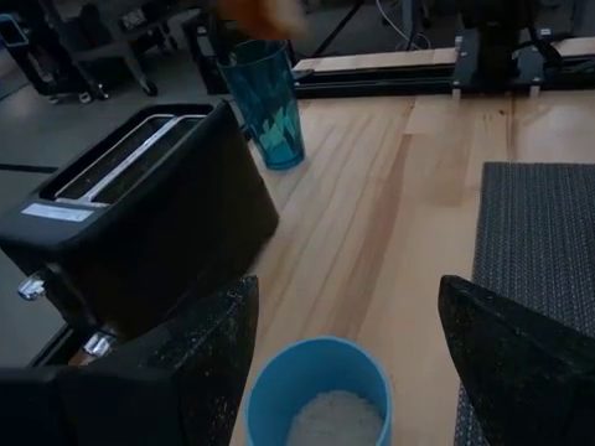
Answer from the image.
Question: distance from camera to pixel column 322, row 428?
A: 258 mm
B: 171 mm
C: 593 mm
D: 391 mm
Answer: A

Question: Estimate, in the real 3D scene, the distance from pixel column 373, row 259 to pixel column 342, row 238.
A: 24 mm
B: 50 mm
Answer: B

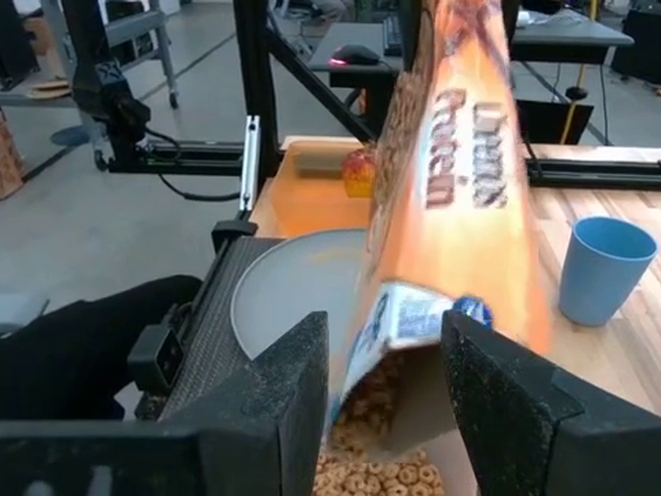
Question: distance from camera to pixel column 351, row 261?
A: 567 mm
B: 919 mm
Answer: A

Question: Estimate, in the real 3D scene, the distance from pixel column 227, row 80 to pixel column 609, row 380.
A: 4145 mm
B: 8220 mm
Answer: A

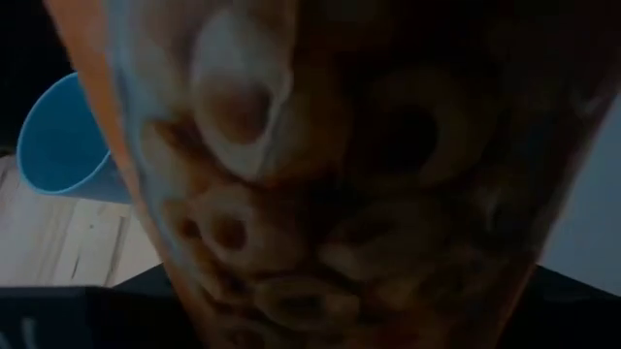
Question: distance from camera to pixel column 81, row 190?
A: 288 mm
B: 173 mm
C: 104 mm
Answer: B

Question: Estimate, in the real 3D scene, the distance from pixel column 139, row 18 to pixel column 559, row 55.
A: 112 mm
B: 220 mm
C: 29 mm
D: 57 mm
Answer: D

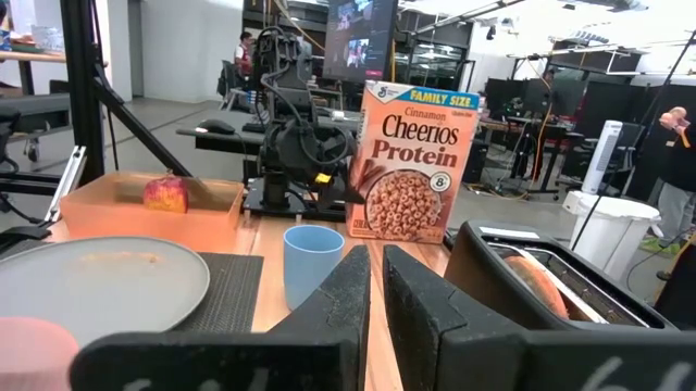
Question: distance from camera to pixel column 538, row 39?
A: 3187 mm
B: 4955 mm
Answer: B

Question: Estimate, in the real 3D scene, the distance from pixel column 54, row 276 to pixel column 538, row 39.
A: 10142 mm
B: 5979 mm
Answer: B

